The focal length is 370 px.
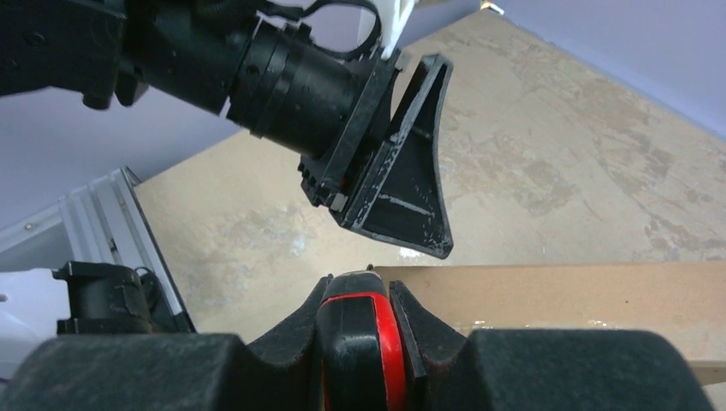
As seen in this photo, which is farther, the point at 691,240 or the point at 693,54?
the point at 693,54

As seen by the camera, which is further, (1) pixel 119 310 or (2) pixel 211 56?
(1) pixel 119 310

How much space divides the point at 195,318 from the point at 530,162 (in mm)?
471

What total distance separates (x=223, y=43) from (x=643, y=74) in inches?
26.11

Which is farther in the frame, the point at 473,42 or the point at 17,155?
the point at 473,42

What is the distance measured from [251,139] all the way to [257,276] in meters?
0.230

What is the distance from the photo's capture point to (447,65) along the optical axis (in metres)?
0.183

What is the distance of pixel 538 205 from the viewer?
47.3 centimetres

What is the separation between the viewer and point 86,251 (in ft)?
1.559

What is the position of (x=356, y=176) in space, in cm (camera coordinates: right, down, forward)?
(-0.7, -1.8, 19.8)

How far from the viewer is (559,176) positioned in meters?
0.495

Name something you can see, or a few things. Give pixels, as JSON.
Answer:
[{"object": "black-and-red tool handle", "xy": [360, 343]}]

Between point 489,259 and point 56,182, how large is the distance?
58.3cm

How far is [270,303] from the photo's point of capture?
42.7cm

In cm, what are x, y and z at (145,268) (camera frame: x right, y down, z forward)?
(-27.6, 7.1, 45.3)

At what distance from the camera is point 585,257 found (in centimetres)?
43.1

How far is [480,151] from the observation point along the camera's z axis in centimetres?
52.7

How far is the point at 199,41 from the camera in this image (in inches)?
6.44
